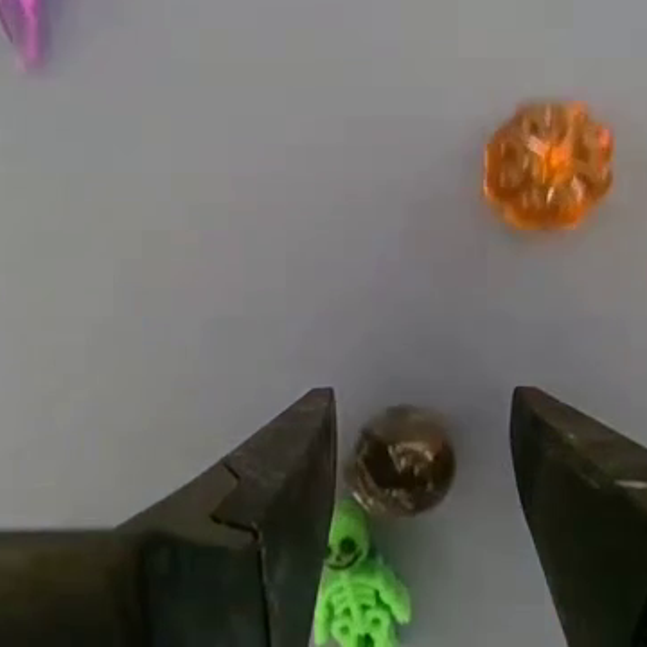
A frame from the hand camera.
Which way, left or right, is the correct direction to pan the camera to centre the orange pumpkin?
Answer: right
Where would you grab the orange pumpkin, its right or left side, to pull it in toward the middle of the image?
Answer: left
